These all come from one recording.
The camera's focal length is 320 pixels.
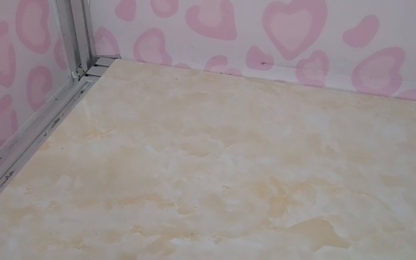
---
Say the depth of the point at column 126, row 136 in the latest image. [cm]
32.5 cm
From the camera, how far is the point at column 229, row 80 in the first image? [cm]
42.8 cm
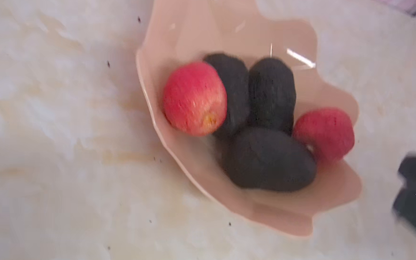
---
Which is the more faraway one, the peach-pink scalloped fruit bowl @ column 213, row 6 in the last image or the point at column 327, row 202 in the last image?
the peach-pink scalloped fruit bowl @ column 213, row 6 in the last image
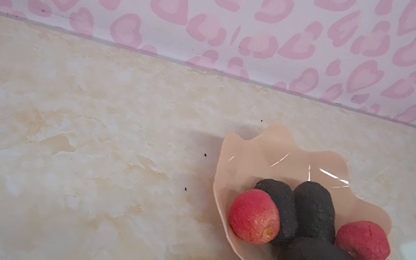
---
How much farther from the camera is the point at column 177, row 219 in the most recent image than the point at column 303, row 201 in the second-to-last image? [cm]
7.2 cm
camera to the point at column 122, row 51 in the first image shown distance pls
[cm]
49.5 cm
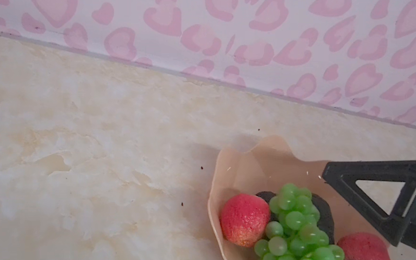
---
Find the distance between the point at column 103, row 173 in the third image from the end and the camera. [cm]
26.5 cm
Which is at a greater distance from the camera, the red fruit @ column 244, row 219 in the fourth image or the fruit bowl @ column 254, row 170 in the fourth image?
the fruit bowl
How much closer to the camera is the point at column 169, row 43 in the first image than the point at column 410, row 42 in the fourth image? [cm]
21.0 cm
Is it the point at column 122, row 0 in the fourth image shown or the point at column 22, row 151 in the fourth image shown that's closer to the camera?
the point at column 22, row 151 in the fourth image shown
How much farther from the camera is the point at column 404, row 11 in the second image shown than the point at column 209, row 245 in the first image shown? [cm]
58.2 cm
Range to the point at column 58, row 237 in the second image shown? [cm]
22.3 cm
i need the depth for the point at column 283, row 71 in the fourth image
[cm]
67.9 cm
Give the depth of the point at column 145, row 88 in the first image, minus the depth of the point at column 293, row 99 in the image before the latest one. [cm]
-27.7 cm
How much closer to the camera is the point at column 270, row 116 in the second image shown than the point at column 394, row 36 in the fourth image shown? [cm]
33.6 cm
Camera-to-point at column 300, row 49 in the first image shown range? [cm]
44.9 cm
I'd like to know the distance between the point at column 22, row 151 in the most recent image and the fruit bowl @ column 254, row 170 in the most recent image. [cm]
30.6 cm
